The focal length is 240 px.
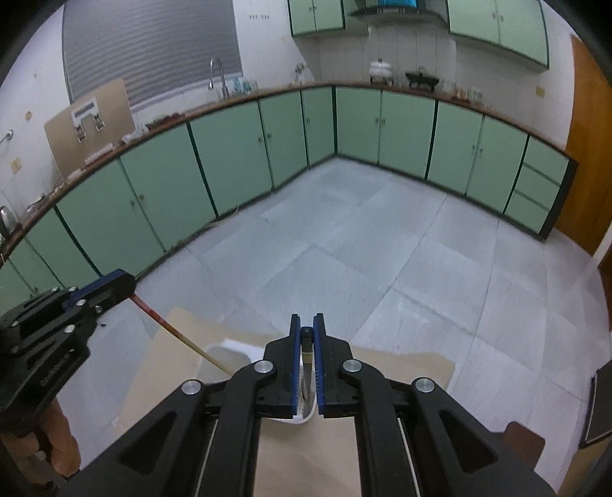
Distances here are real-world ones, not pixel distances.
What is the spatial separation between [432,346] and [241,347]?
2.899 feet

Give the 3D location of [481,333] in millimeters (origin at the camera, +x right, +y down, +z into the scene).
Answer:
(826, 344, 838)

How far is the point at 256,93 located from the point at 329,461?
1.82 m

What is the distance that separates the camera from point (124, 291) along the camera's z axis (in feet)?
0.42

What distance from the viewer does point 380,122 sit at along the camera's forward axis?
5.486ft

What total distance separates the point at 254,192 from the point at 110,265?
44.09 inches

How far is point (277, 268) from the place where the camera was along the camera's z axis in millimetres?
1234

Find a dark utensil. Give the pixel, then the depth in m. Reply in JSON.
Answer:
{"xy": [306, 345], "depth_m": 0.115}

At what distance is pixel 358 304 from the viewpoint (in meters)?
1.04

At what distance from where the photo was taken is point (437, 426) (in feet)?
0.15

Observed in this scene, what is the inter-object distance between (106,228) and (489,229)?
245.8 centimetres

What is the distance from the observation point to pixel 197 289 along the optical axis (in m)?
1.17

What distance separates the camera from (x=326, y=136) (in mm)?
1965

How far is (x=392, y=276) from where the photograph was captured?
3.715ft

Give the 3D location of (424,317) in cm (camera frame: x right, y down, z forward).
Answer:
(53.8, 26.3, 95.2)

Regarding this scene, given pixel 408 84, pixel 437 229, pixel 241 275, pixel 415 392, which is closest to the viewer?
pixel 415 392

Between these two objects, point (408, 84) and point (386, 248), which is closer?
point (386, 248)

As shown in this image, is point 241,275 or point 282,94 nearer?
point 241,275
